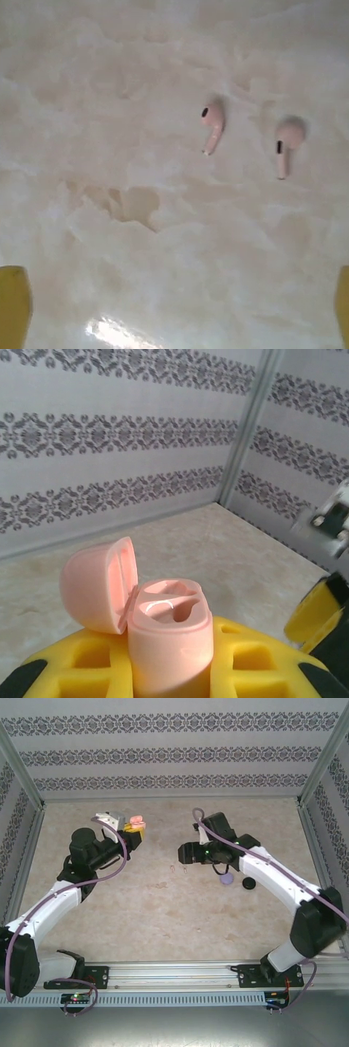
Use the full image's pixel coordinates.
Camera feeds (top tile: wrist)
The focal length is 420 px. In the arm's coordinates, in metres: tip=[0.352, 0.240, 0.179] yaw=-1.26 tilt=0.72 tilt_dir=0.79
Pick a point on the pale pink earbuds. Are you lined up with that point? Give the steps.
Pale pink earbuds: at (216, 126)
Where the gripper would land if lowered straight down: (288, 234)
Gap right in the picture ≈ -0.042 m
Gap up in the picture ≈ 0.067 m
Picture right, in the arm's axes = (cos(yaw), sin(yaw)) = (cos(-1.26), sin(-1.26)) = (0.306, -0.952)
Picture up, in the arm's axes = (-sin(yaw), cos(yaw)) = (0.952, 0.306)
Move = gap right × picture right + gap up × picture up = -0.042 × (0.306, -0.952) + 0.067 × (0.952, 0.306) = (0.051, 0.060) m
Goal = tip + move = (0.352, 0.240) + (0.051, 0.060) = (0.403, 0.300) m
Distance to move = √(0.051² + 0.060²) = 0.079 m
Lined up (within 0.02 m)? 0.079 ≥ 0.02, so no
